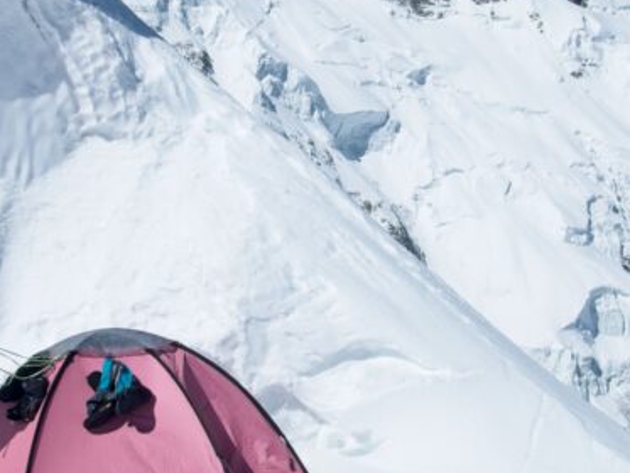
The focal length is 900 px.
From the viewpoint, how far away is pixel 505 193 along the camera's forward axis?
198 feet

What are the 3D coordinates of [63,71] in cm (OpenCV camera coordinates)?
(-261, -172, 939)

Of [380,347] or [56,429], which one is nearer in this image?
[56,429]

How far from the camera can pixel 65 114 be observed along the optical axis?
922cm

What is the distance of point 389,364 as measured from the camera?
789 centimetres

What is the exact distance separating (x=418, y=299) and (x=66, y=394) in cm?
395

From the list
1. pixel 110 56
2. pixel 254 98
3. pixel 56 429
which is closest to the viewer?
pixel 56 429

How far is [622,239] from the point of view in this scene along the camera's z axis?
62793 mm

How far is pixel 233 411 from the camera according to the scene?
6153 mm

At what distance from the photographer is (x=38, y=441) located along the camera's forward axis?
5.49 m

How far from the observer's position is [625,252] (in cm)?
6259

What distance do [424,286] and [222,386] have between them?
3.41m

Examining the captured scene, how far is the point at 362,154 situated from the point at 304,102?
5.65 m

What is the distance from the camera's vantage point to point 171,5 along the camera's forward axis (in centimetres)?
5789

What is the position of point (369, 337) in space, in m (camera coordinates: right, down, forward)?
(0.48, 0.88, 7.92)

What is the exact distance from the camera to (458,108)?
65150 mm

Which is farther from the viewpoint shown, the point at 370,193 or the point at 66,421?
the point at 370,193

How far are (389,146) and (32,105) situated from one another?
176ft

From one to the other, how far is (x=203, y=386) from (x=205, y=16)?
55.7 m

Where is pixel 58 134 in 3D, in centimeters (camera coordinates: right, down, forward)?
(-258, -103, 911)

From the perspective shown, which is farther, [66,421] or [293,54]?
[293,54]

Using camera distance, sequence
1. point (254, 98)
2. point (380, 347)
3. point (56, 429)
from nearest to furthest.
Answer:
point (56, 429)
point (380, 347)
point (254, 98)

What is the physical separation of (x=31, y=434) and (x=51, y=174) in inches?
153
